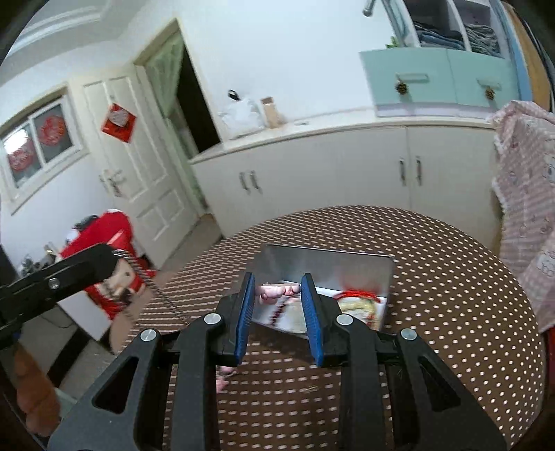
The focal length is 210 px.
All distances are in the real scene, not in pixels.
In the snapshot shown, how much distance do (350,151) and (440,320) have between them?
720 millimetres

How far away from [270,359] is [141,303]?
81.3 centimetres

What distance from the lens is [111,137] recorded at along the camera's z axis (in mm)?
1253

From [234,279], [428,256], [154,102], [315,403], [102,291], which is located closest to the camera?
[315,403]

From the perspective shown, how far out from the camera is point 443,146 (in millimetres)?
561

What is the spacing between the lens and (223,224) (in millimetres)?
1362

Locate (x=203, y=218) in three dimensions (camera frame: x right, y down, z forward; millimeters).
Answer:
(-821, -100, 2320)

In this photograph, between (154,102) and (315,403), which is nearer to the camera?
(315,403)

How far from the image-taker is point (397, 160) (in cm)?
68.4

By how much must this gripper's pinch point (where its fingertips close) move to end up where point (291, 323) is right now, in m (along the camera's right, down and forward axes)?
(0.015, 0.066, 0.085)

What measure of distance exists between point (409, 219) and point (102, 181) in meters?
1.830

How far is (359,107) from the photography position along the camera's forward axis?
98.5 cm

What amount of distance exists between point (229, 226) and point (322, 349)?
1.307 m

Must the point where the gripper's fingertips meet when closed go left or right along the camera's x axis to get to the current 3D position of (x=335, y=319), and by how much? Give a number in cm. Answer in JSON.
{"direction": "right", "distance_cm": 2.2}

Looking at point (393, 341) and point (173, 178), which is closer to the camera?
point (393, 341)

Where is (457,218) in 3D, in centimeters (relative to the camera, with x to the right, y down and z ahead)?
(76.5, -3.8, 67.3)

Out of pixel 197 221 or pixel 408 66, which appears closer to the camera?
pixel 408 66

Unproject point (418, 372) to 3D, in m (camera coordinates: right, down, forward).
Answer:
(0.043, 0.044, 0.043)

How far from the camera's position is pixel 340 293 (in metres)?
0.225

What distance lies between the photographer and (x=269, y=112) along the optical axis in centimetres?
111.3

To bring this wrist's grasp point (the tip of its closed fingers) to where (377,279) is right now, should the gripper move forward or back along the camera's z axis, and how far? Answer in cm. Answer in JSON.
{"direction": "forward", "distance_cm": 5.9}

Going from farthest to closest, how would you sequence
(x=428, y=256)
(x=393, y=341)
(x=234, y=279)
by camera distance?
(x=234, y=279) > (x=428, y=256) > (x=393, y=341)

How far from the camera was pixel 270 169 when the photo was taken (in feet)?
3.155

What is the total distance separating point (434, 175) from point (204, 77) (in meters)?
1.536

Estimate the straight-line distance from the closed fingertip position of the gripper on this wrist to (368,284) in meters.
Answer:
0.118

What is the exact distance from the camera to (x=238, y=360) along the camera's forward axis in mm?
64

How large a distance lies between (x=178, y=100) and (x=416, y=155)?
2.203 metres
